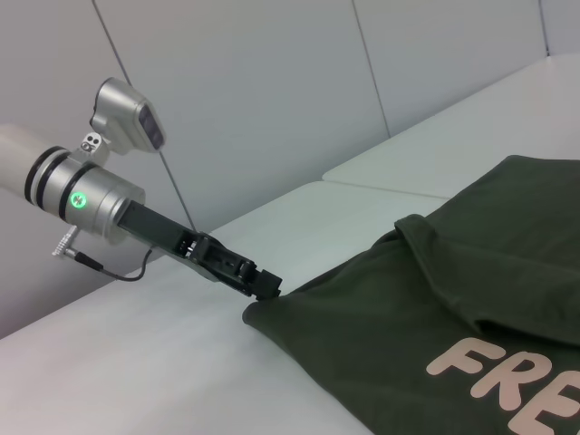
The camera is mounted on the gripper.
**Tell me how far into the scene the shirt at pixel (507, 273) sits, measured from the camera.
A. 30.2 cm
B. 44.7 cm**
B.

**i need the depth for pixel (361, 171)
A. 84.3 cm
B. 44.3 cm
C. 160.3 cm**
A.

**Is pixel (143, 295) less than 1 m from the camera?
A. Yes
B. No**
A.

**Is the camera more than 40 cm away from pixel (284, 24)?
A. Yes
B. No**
A.

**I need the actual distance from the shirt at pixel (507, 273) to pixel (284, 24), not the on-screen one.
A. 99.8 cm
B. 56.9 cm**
B.

